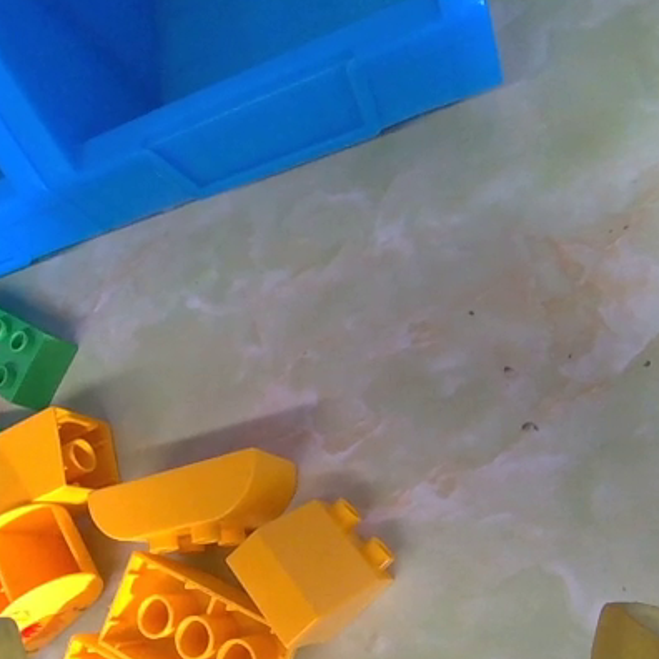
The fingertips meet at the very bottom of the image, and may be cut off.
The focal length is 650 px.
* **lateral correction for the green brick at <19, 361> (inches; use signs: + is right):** -4.5
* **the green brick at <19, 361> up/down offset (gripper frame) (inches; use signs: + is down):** 1.1
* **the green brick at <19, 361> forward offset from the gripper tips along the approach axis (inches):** 6.9
